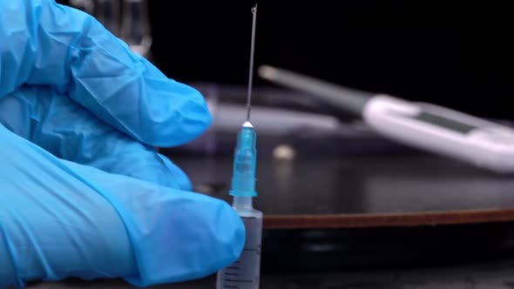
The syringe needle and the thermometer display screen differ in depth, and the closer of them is the syringe needle.
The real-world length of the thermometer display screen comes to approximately 2.3 cm.
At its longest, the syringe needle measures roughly 2.6 cm.
